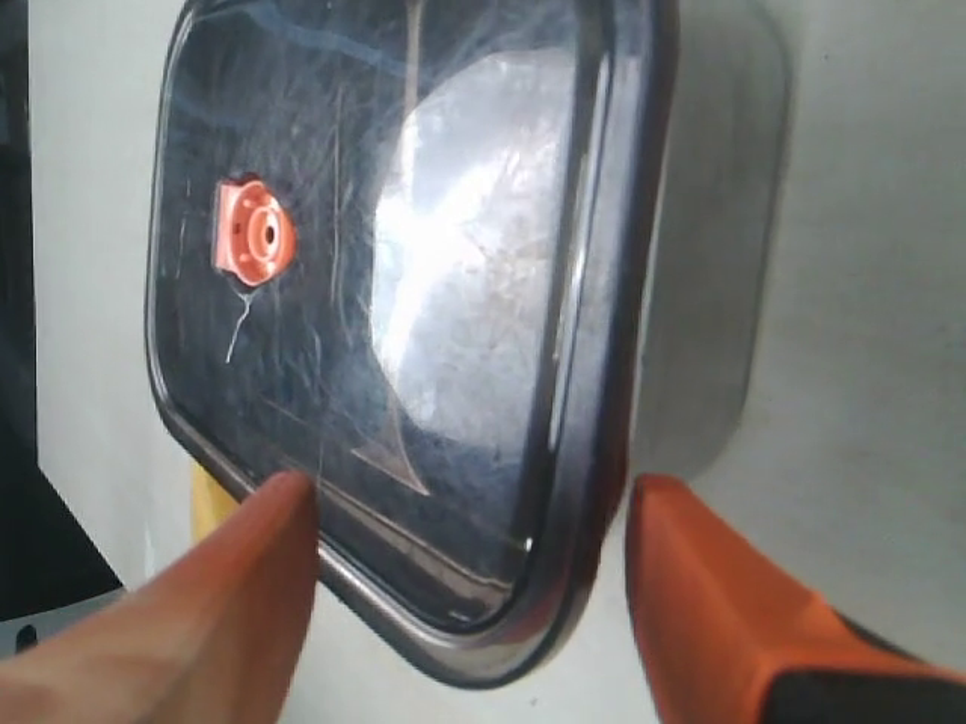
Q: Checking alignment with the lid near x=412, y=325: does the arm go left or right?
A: For the lid near x=412, y=325, it's left.
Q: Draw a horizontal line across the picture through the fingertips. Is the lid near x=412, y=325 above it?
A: Yes.
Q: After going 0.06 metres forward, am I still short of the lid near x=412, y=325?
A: No.
